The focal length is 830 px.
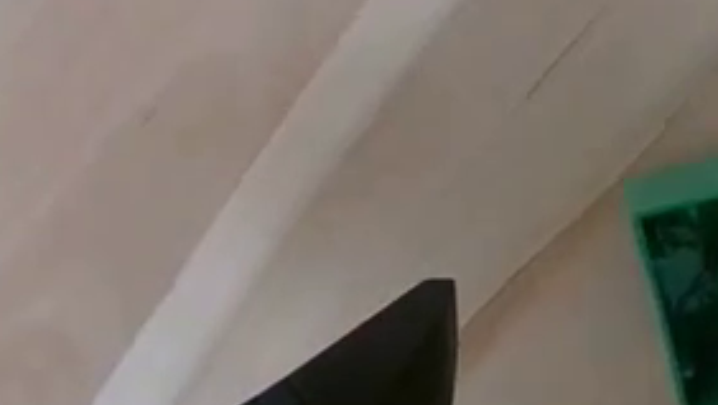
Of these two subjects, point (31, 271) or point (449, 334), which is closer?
point (449, 334)

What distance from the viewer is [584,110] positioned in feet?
0.386

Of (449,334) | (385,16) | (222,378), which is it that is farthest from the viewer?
(222,378)

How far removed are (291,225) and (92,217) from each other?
0.032m

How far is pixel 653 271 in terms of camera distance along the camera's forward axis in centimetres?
11.3

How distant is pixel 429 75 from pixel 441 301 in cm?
3.9

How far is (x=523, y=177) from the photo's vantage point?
123mm

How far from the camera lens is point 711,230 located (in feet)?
0.369

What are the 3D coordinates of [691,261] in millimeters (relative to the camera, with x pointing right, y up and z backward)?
(48, -9, -114)

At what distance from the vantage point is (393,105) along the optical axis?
12.4 centimetres

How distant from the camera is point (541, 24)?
116 mm

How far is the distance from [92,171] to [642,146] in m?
0.086

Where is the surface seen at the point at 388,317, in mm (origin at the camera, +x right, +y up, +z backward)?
(4, -13, -92)

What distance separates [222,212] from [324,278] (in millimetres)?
19

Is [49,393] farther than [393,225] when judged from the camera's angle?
Yes

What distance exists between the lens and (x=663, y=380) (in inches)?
4.99

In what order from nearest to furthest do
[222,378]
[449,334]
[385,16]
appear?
[449,334] < [385,16] < [222,378]

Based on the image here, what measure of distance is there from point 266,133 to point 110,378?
0.171ft

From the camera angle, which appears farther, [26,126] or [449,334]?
[26,126]

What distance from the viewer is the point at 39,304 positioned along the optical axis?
0.148 meters

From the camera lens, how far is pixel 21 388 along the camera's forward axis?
15.4 centimetres

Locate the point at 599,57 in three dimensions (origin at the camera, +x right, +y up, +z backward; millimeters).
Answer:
(35, 21, -115)
